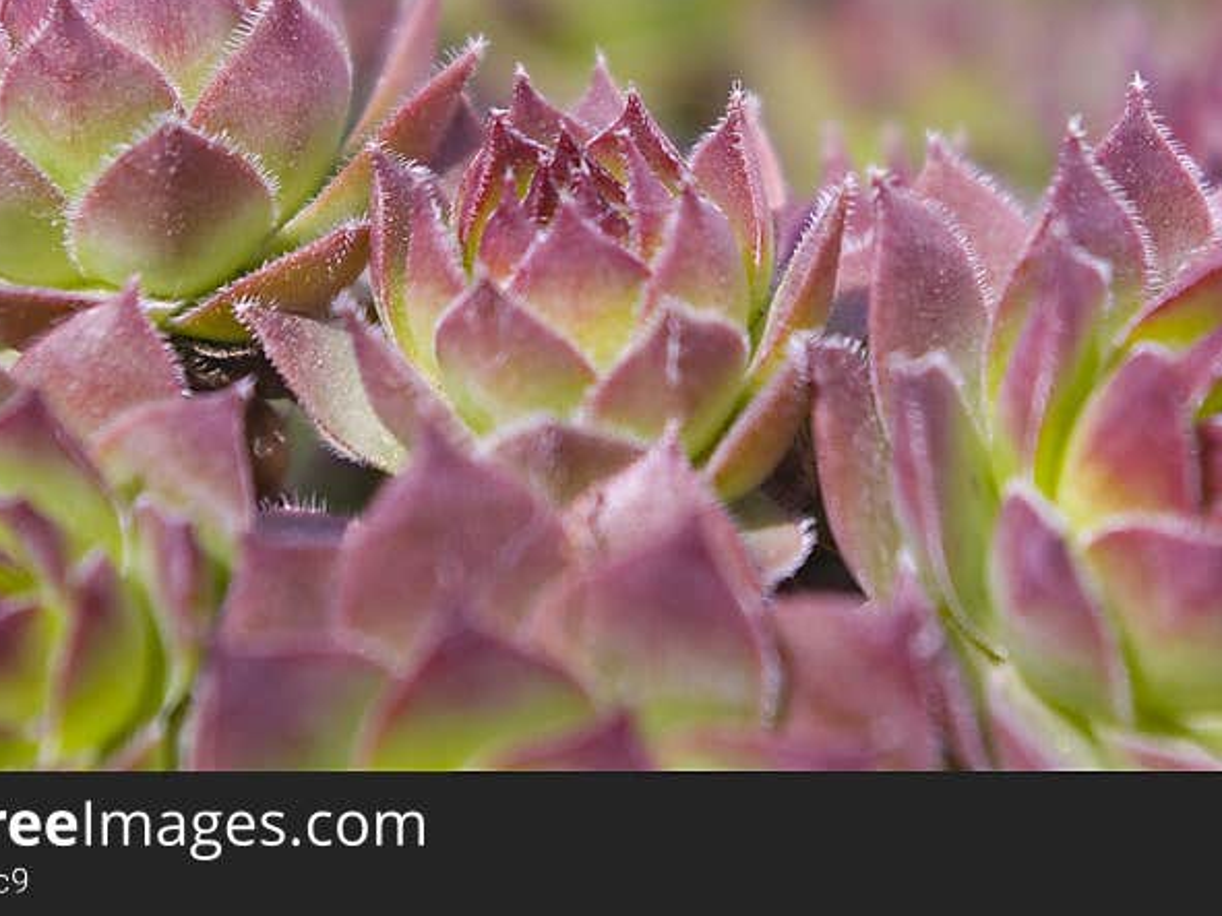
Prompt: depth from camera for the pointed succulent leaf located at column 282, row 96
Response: approximately 7.6 inches

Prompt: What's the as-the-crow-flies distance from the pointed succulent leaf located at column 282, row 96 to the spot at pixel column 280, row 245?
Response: approximately 0.5 inches

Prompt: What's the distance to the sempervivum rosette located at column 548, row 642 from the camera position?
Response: approximately 6.8 inches

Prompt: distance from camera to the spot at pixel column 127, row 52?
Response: approximately 7.5 inches

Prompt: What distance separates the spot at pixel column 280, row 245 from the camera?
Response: approximately 7.9 inches

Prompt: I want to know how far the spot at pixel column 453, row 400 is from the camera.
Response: approximately 7.2 inches

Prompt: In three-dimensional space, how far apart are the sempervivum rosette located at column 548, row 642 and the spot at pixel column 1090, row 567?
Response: approximately 1.2 inches

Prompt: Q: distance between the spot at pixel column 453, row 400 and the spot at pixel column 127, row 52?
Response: approximately 1.2 inches

